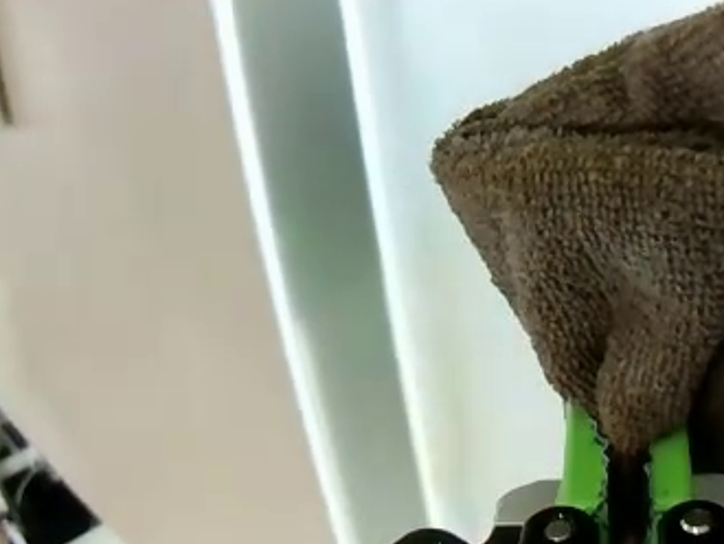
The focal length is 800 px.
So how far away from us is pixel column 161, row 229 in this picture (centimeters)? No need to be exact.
Somewhere near 30cm.

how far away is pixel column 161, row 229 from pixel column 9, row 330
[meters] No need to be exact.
Roughly 0.38m.

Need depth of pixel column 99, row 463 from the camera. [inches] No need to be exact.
Pixel column 99, row 463 sits about 21in away.

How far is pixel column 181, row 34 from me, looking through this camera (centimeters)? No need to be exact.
Its depth is about 24cm.

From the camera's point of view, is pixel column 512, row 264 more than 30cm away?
No

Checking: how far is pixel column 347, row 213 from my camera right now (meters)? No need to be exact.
Approximately 0.20m.

